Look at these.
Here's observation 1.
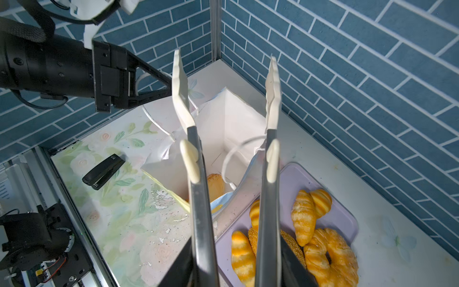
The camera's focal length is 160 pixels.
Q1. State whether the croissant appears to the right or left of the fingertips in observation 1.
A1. right

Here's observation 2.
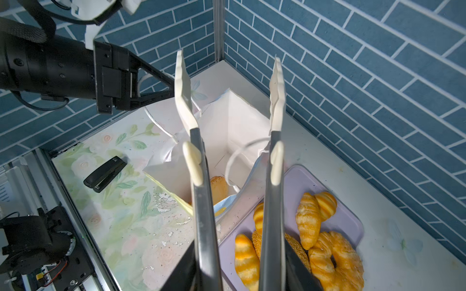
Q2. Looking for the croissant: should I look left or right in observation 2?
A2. right

